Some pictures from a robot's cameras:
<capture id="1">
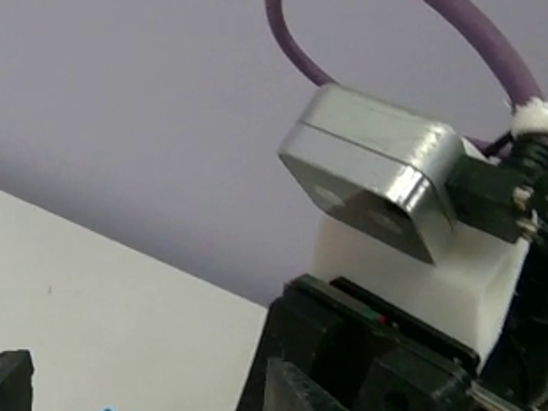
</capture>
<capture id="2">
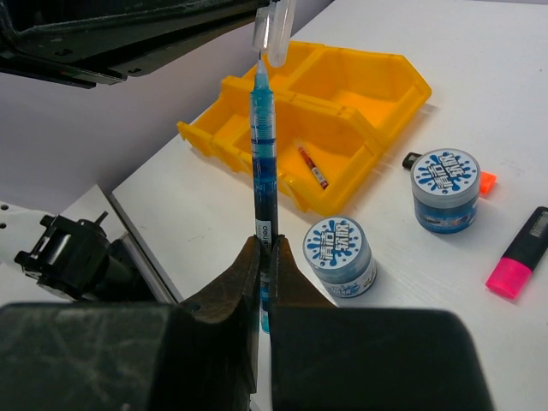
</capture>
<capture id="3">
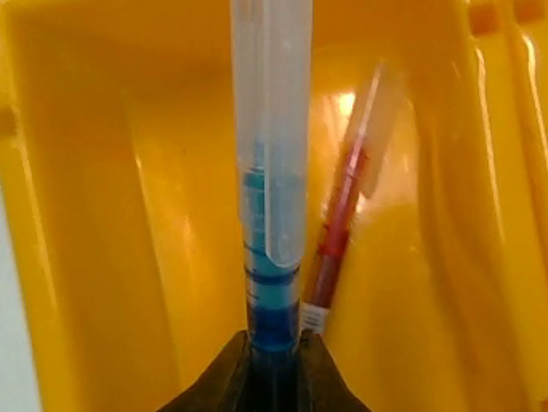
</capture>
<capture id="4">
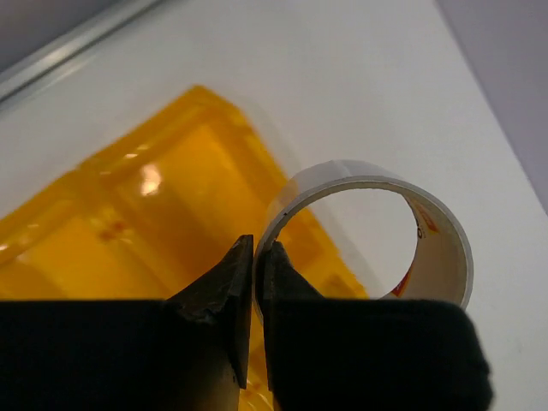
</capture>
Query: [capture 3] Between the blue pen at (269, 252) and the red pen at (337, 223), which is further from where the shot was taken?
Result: the red pen
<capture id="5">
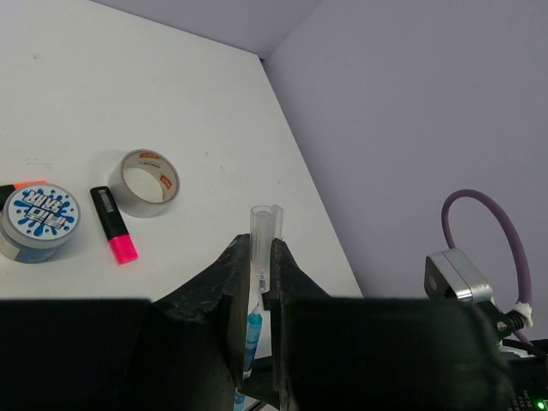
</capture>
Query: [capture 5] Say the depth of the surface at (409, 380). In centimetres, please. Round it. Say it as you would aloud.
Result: three centimetres
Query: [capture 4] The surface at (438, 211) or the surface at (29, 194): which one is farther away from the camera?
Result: the surface at (29, 194)
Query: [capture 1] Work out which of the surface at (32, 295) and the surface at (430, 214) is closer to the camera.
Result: the surface at (430, 214)
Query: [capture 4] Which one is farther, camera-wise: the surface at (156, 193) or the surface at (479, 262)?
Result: the surface at (479, 262)
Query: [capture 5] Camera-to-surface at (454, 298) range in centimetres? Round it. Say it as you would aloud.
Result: twenty-one centimetres
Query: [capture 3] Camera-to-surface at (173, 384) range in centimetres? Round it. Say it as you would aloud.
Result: twenty-one centimetres
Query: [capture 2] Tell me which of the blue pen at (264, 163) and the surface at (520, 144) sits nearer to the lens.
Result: the blue pen at (264, 163)
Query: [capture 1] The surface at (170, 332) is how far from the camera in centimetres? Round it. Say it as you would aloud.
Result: seventy-two centimetres
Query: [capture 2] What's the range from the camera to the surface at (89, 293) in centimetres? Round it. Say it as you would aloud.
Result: forty-two centimetres
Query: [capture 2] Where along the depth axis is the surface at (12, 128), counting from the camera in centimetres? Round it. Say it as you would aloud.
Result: fifty-five centimetres
